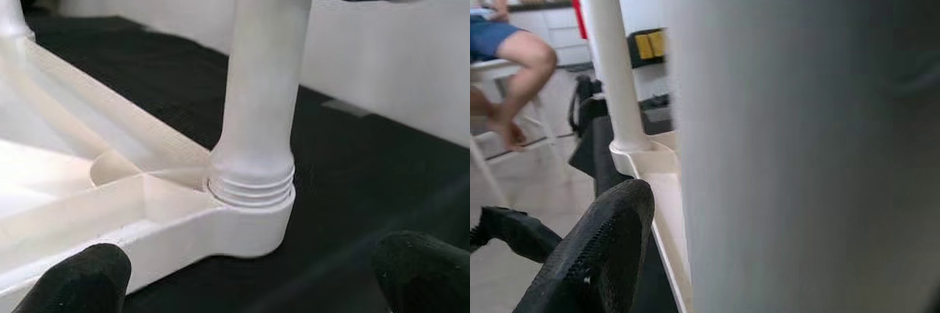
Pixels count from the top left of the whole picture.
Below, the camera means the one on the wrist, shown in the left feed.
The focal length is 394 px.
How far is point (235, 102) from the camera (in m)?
0.221
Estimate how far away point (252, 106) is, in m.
0.217
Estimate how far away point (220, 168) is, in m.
0.235
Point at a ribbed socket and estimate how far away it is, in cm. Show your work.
Location: (250, 185)
Edge pixels: (212, 192), (292, 187)
Span in the image = √((292 - 212)² + (192 - 187)²) = 80 px
Real span ≈ 4.8 cm
Depth = focal length × real span / span in the image = 394 × 4.8 / 80 = 23.6 cm
